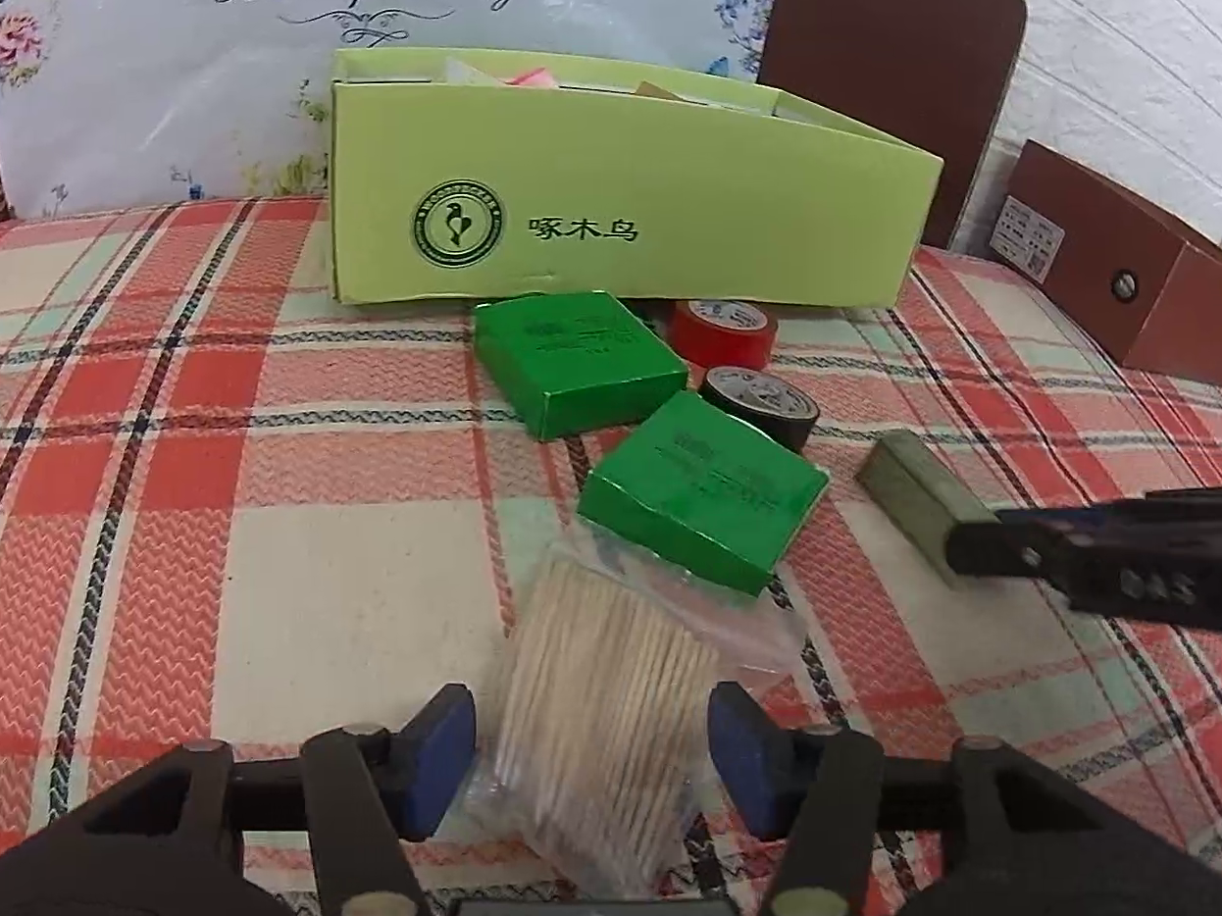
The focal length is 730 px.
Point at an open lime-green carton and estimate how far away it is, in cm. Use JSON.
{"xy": [603, 220], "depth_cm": 27.2}
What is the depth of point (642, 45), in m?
0.37
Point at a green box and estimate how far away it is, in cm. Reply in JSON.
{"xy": [705, 500], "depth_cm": 21.3}
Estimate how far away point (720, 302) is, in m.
0.31
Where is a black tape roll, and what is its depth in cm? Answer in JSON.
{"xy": [759, 400], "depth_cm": 25.9}
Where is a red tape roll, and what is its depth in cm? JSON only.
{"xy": [721, 328], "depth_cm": 29.6}
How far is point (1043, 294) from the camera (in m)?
0.48
